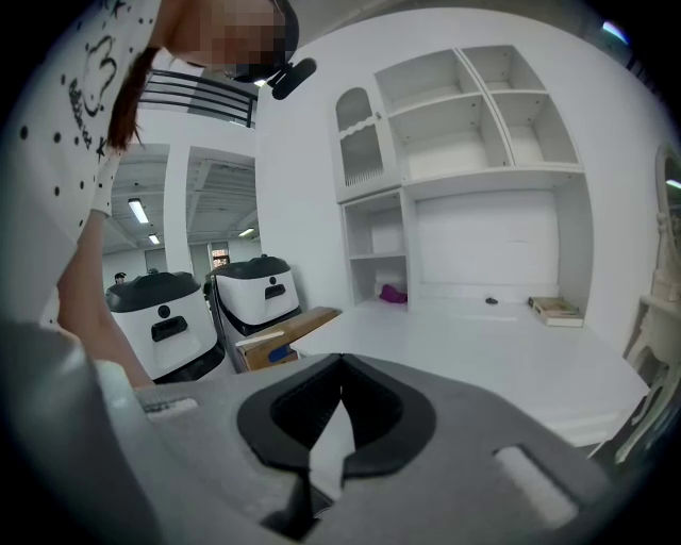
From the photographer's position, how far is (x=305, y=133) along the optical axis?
1.02m

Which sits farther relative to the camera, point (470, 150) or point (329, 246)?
point (329, 246)

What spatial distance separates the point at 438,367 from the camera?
311 millimetres

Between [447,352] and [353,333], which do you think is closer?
[447,352]

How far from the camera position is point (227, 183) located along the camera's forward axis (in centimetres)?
217.6

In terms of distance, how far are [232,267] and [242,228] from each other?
4753 mm

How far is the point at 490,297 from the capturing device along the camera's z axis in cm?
56.9

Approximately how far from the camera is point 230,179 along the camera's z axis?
6.844ft

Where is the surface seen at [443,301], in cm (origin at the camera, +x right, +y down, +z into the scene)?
(45.9, 13.0, 66.2)

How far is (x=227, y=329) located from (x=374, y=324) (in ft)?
3.12

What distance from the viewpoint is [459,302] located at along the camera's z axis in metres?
0.62

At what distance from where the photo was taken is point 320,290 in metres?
1.20

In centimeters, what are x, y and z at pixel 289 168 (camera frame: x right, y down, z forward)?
(-44.4, -88.6, 119.2)

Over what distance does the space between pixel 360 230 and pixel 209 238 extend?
6.09m

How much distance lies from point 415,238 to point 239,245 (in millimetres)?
6113

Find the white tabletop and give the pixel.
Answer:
(511, 346)

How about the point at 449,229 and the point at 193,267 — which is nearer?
the point at 449,229

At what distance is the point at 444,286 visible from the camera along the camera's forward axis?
2.281 ft
